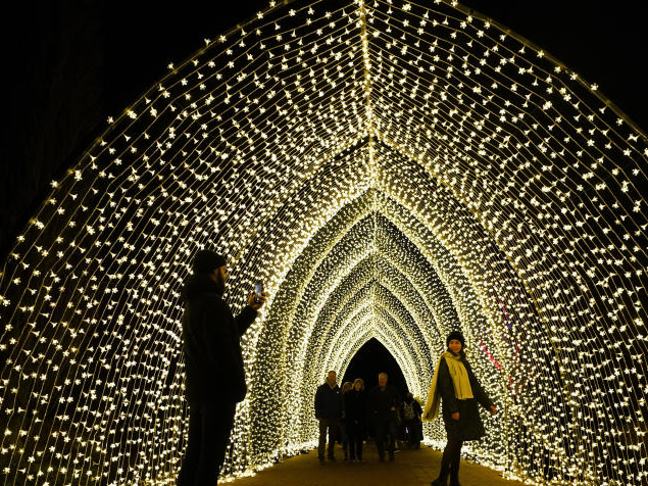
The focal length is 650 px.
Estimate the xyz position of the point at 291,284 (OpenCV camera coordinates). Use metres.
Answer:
(-0.60, 0.77, 12.13)

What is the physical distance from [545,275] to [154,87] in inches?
188

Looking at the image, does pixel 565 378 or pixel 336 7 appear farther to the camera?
pixel 565 378

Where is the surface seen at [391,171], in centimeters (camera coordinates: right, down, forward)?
(106, -113, 1015)

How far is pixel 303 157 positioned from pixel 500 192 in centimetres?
247

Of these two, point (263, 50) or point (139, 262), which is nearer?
point (263, 50)

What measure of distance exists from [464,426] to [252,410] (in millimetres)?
4270

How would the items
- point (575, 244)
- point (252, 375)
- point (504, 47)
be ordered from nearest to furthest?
point (504, 47) → point (575, 244) → point (252, 375)

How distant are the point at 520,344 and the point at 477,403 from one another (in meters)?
2.13

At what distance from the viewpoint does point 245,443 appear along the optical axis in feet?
29.5

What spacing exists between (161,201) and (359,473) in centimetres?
502

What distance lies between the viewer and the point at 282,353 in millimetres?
12022

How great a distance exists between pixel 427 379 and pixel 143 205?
48.5 feet

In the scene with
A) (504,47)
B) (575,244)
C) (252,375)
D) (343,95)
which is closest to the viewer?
(504,47)

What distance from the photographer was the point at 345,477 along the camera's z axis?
8.66 metres

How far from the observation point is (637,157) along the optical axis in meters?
5.76

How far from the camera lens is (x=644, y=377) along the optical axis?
5600 millimetres

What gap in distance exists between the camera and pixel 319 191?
9.79 m

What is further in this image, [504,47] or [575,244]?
[575,244]

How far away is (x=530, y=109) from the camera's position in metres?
6.06

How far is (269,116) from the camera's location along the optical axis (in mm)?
6709

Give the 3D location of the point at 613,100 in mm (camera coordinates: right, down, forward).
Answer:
(1922, -946, 4190)

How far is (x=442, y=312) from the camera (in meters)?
13.9
